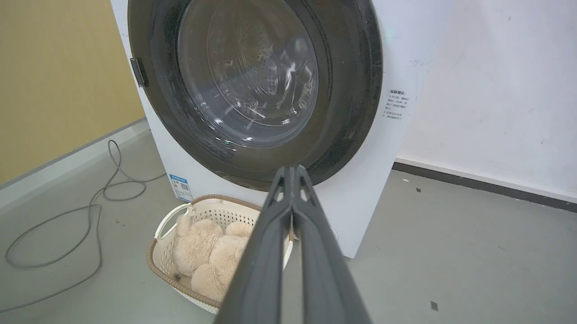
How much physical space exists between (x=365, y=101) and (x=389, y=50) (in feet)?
0.26

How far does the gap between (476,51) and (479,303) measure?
71.2cm

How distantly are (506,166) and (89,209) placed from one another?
4.975 feet

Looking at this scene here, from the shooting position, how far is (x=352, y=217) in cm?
51.3

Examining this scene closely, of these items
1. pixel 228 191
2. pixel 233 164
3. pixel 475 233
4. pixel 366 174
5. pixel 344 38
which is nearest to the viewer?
pixel 344 38

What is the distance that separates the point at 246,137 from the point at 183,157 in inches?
8.75

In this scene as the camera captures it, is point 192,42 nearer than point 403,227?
Yes

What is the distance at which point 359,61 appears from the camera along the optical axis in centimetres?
29.8

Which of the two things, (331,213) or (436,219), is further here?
(436,219)

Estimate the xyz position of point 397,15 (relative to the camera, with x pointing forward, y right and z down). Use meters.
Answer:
(0.284, 0.146, -0.192)

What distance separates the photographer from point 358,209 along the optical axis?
494mm

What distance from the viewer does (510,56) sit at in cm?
62.2

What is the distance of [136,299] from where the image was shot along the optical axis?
1.737 feet

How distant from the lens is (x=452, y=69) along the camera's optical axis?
69.5 centimetres

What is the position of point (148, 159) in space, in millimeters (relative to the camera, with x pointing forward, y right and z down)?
(998, -628, -7)

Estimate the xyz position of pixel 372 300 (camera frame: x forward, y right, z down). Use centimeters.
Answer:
(54.6, 21.3, 34.9)

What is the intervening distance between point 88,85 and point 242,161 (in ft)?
2.83

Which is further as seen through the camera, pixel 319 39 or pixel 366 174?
pixel 366 174

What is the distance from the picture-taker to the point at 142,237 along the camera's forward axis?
26.38 inches

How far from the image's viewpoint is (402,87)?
32.8 cm

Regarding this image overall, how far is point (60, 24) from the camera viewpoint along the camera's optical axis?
2.389 feet

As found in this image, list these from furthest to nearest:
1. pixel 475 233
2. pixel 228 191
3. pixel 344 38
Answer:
pixel 475 233
pixel 228 191
pixel 344 38

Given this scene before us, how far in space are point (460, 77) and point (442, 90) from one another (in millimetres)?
60
